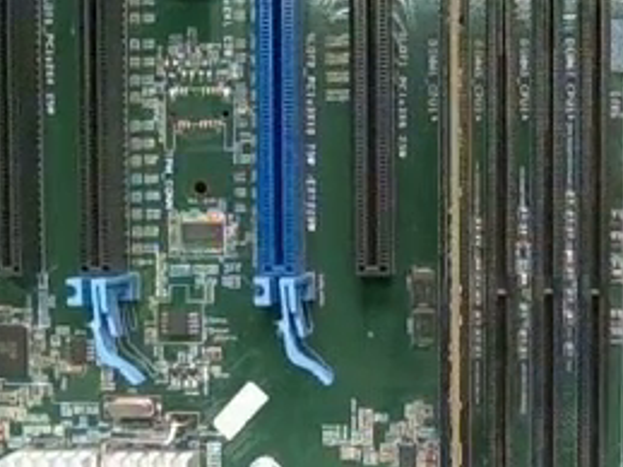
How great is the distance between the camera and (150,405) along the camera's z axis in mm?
220

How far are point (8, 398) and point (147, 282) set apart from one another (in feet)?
0.142

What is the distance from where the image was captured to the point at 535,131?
0.678 ft

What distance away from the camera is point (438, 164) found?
0.210 meters

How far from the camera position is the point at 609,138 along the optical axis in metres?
0.205

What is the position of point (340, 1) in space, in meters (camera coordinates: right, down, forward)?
(0.007, -0.052, 0.215)

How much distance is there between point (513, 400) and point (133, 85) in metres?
0.112

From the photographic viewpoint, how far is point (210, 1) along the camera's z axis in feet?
0.720

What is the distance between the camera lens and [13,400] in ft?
0.745

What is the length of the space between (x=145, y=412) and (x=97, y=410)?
0.012 metres

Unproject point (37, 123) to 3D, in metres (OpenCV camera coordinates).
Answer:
(-0.063, -0.025, 0.225)

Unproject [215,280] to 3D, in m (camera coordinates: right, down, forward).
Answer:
(-0.022, 0.011, 0.220)

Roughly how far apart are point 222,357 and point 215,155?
46 mm

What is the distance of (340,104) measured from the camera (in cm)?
21.5

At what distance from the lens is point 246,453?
21.9cm

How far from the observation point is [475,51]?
0.686 ft

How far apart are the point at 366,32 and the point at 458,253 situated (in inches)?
2.09

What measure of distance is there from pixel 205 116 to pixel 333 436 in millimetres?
78
